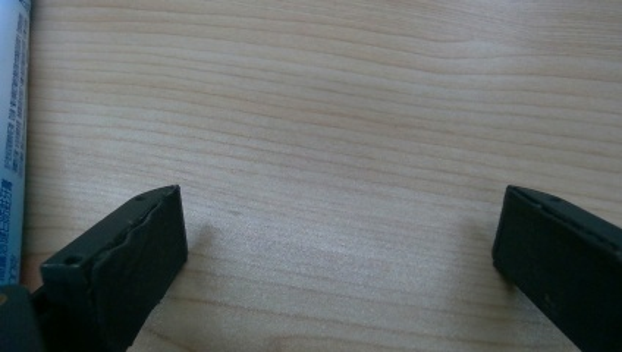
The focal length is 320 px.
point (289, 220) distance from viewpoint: 10.1 cm
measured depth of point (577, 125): 11.7 cm
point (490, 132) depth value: 11.6 cm
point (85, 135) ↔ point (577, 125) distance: 18.1 cm
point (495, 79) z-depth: 12.7 cm
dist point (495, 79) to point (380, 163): 6.3 cm
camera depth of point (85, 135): 11.5 cm
